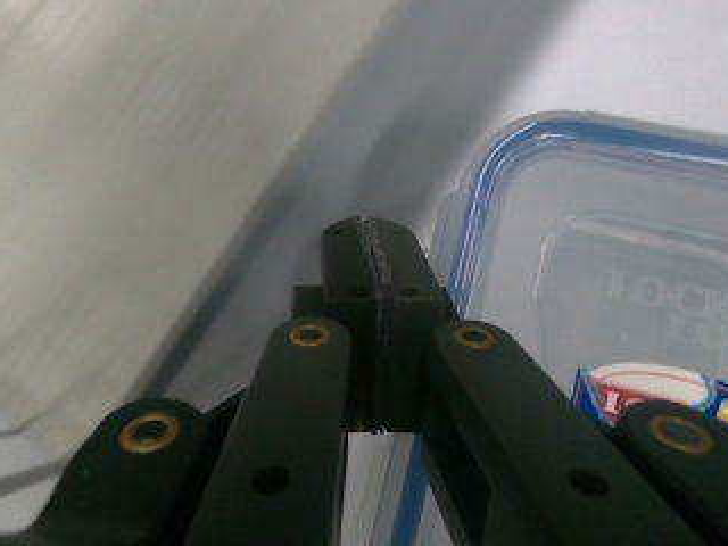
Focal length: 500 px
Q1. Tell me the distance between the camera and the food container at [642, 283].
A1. 13.6 cm from the camera.

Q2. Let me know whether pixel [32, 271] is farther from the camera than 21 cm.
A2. No

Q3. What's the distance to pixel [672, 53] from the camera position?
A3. Somewhere near 15.4 cm.

